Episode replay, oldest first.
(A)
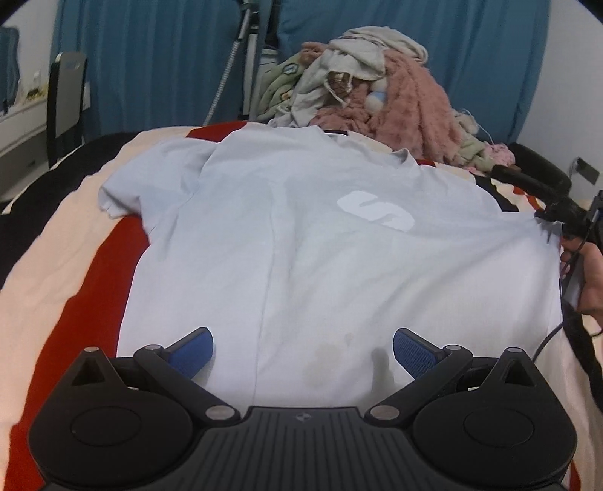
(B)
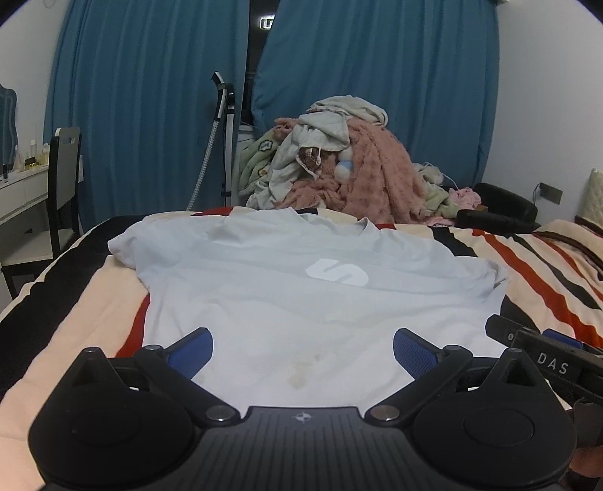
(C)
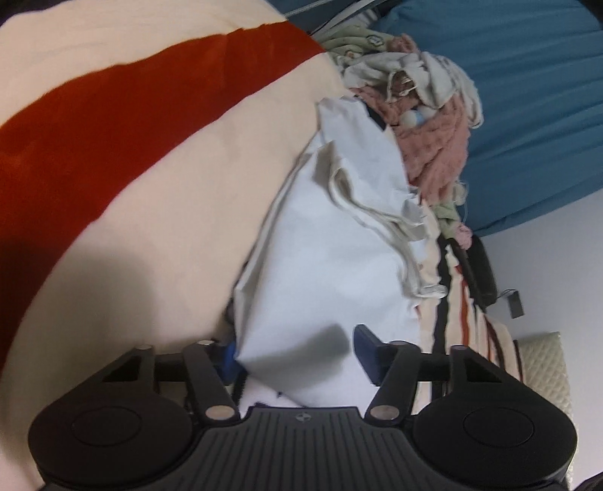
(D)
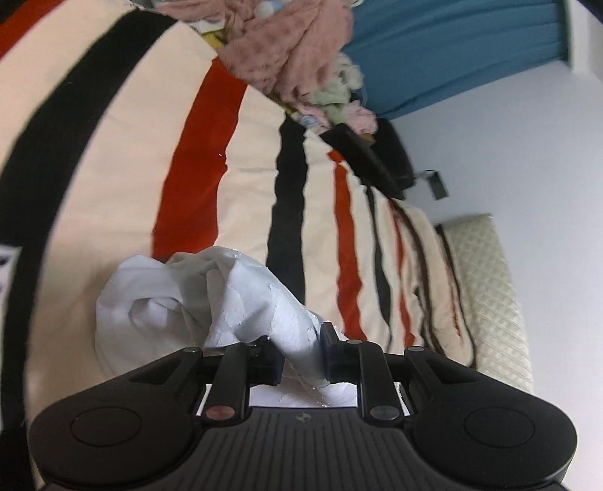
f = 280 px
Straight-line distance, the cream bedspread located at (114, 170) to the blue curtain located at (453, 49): 1.950 meters.
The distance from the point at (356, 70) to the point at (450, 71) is 0.715 meters.
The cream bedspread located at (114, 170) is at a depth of 0.221 meters.
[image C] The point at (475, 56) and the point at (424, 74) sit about 0.579 meters from each other.
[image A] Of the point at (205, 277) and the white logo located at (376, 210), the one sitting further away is the white logo located at (376, 210).
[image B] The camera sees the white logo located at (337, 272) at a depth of 0.470 meters.
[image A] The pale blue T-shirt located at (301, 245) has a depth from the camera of 0.273 meters.
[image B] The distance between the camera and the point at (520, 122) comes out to 1.310 meters.
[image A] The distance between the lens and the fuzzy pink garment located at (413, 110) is 0.869 meters.
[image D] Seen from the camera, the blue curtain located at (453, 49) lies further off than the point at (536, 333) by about 0.196 meters.
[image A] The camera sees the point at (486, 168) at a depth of 1.036 meters.
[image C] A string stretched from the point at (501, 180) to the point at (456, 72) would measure 0.913 meters.
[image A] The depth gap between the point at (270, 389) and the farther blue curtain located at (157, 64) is 0.911 meters.
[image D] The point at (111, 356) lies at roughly 0.154 meters from the camera.
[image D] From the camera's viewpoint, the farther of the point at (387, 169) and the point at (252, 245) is the point at (387, 169).
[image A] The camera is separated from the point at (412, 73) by 0.832 meters.
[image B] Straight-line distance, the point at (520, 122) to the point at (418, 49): 0.844 meters.
